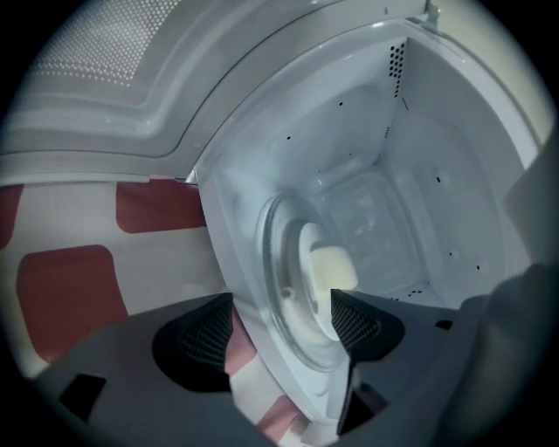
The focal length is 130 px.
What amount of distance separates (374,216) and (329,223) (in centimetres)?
10.1

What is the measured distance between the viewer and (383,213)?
0.237m

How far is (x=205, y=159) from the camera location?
0.303ft

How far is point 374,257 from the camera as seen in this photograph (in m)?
0.252

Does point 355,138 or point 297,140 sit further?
point 355,138

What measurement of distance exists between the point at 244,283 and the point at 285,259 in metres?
0.048

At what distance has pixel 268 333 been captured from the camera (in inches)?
3.12

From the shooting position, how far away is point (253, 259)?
94mm

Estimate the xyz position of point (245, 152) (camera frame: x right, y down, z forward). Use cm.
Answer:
(-2.9, -6.1, 9.9)

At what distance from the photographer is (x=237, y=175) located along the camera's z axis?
0.113 m

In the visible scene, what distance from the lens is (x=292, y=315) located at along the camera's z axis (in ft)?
0.318

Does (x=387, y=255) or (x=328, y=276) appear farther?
(x=387, y=255)

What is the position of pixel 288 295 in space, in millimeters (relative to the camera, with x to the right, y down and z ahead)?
(7, 59, 105)

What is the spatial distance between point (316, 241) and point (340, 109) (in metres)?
0.147

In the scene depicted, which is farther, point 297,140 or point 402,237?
point 402,237

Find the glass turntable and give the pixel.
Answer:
(276, 306)

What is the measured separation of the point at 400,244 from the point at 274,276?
281 millimetres

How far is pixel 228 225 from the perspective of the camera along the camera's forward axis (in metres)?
0.091
